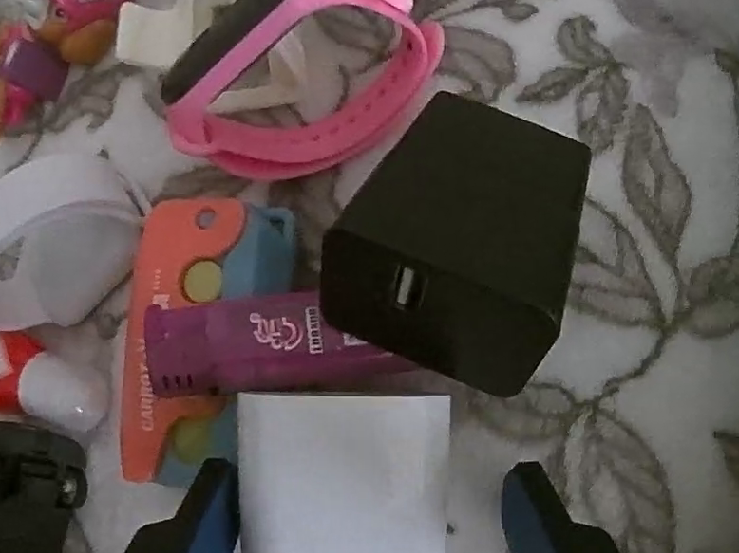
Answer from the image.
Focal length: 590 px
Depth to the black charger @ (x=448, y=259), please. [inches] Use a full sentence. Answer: The black charger @ (x=448, y=259) sits 3.7 in from the camera.
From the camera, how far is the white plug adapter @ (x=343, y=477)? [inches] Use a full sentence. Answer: The white plug adapter @ (x=343, y=477) is at a depth of 4.1 in.
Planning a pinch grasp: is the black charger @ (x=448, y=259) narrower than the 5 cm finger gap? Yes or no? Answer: Yes
